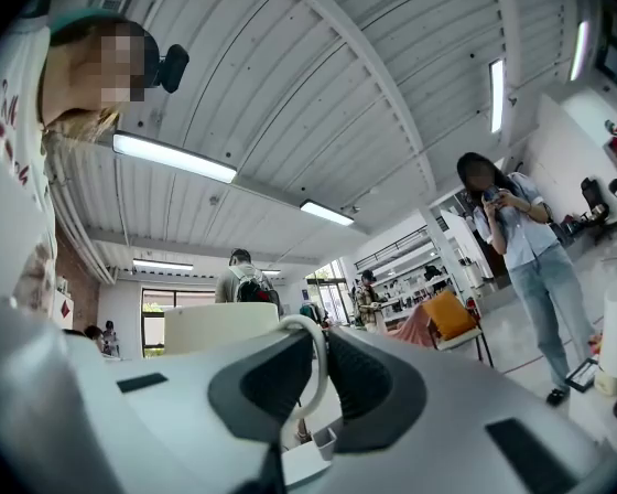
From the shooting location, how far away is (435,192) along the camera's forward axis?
3092mm

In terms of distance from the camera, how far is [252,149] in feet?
5.685

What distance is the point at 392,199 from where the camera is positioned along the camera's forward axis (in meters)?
3.317

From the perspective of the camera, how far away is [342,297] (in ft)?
21.161

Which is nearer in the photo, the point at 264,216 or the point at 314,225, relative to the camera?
the point at 264,216

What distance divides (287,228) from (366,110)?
249.7 centimetres

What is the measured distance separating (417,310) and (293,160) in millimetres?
2435

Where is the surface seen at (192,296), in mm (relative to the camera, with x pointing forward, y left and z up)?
(4437, 3563, -1499)

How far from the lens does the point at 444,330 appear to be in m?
1.284

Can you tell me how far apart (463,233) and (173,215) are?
786.4 centimetres

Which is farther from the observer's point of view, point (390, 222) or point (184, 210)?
point (390, 222)

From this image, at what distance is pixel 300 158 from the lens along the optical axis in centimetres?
201.2

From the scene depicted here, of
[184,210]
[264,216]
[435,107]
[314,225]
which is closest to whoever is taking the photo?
[435,107]

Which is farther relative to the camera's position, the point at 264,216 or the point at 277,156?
the point at 264,216

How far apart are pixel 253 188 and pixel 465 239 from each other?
261.71 inches

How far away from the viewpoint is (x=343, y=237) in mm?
4423

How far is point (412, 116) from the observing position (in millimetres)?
1608

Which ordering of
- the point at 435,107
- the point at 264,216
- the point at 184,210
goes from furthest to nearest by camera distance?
the point at 264,216, the point at 184,210, the point at 435,107

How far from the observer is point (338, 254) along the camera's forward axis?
16.352ft

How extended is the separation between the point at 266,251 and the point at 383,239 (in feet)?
20.607

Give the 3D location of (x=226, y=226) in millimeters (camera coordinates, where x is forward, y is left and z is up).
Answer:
(2882, 1511, 370)

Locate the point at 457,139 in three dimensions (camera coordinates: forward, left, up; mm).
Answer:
(1953, -2597, 1896)

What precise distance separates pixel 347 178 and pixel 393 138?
0.922 meters
